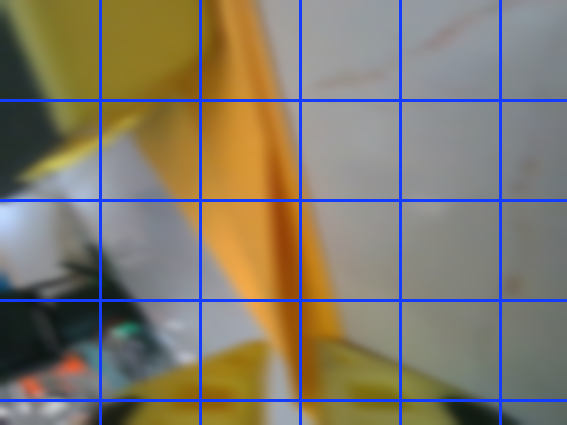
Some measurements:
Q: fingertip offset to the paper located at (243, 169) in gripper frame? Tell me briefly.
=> Looks like 1.3 cm left, 4.3 cm up and 2.1 cm forward.
